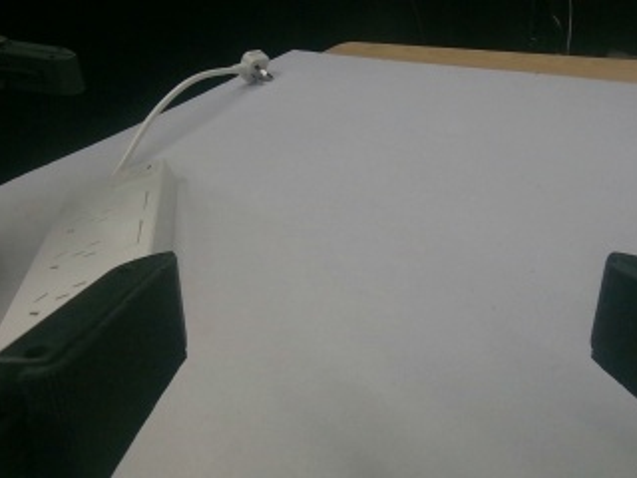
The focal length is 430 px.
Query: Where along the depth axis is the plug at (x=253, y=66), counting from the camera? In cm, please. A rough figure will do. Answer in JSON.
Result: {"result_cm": 58}
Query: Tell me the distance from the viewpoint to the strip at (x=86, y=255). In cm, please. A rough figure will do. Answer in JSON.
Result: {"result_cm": 29}
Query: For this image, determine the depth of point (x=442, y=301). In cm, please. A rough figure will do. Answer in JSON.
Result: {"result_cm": 21}
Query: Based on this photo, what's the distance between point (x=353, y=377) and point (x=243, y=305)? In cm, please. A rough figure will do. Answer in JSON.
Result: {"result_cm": 8}
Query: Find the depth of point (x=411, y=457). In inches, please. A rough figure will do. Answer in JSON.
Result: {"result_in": 6}
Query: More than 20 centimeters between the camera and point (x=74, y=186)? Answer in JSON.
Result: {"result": true}
